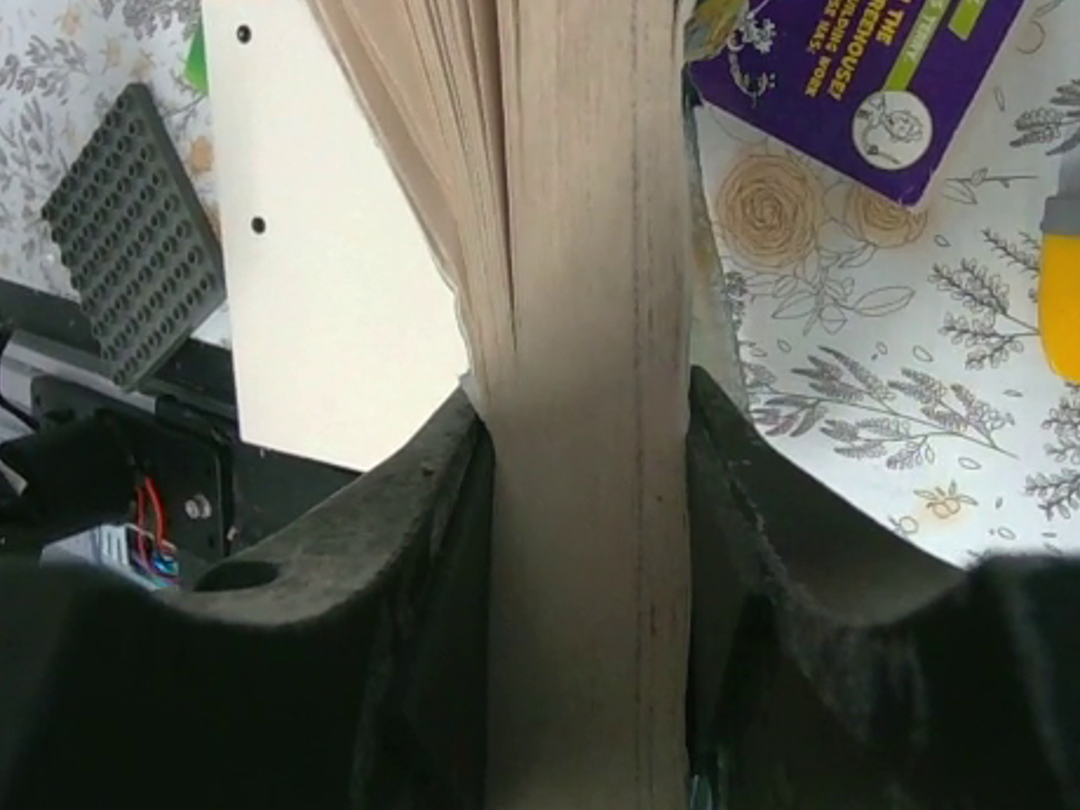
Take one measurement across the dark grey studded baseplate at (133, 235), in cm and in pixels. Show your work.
Real size ≈ 12.8 cm
Edge pixels: (92, 136), (179, 344)
Apparent size = sqrt((179 - 92)^2 + (344 - 136)^2) = 225 px
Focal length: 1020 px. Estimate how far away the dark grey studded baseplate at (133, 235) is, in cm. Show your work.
Distance from the camera = focal length * real size / apparent size = 1020 * 12.8 / 225 = 58.0 cm
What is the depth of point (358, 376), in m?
0.454
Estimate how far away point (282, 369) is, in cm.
47.9
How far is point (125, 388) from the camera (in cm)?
58.4
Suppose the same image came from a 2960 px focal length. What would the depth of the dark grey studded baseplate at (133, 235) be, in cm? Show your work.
Distance from the camera = focal length * real size / apparent size = 2960 * 12.8 / 225 = 168.4 cm
